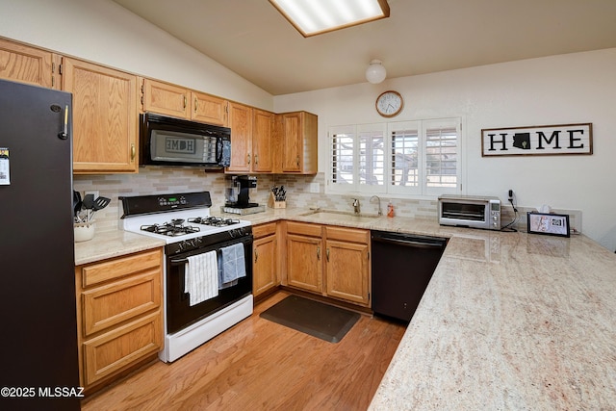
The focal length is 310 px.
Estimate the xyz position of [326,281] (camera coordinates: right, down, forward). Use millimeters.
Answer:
(187, 757, 3041)

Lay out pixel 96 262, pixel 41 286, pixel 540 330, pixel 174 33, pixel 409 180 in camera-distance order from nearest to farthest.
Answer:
pixel 540 330
pixel 41 286
pixel 96 262
pixel 174 33
pixel 409 180

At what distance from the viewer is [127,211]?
241cm

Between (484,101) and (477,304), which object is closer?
(477,304)

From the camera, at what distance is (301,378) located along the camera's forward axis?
201cm

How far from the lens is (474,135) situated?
281 centimetres

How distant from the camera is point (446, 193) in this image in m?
2.97

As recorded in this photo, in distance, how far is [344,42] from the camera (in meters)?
2.58

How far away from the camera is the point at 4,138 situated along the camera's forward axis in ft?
4.05

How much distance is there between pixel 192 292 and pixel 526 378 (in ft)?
6.58

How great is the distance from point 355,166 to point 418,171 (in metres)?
0.68

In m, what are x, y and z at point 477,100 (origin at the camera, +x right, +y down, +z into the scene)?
(1.54, -0.95, 2.78)

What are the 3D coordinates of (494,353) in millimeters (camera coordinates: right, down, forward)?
(501, 399, 822)

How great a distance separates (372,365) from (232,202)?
2132 millimetres

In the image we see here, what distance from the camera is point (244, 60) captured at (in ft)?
9.99

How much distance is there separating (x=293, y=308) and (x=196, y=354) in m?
1.01

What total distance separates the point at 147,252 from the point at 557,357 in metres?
2.08

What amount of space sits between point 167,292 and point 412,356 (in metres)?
1.81

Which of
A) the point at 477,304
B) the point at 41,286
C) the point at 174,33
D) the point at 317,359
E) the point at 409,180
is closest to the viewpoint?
the point at 477,304

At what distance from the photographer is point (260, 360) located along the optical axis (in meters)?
2.19

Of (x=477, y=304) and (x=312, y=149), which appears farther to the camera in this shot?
(x=312, y=149)

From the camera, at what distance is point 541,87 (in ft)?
8.31
